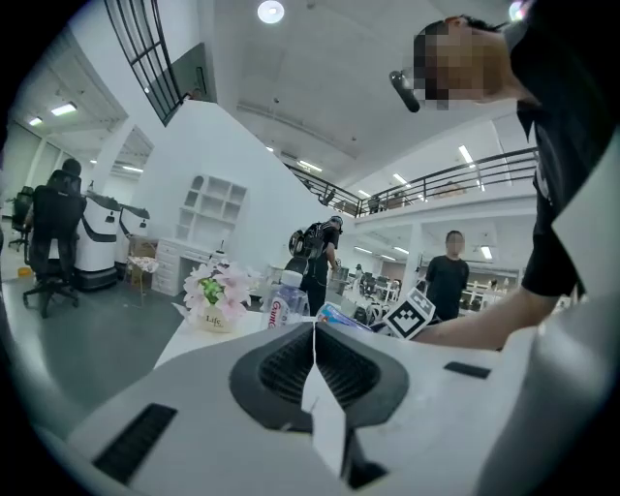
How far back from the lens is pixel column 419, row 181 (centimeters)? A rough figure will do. 346cm
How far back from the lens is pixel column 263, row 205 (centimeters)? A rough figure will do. 255cm
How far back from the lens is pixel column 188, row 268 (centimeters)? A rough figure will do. 194cm
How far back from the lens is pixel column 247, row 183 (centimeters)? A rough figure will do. 241cm
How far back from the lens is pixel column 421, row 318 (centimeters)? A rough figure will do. 20cm
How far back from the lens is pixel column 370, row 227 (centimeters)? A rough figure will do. 440cm
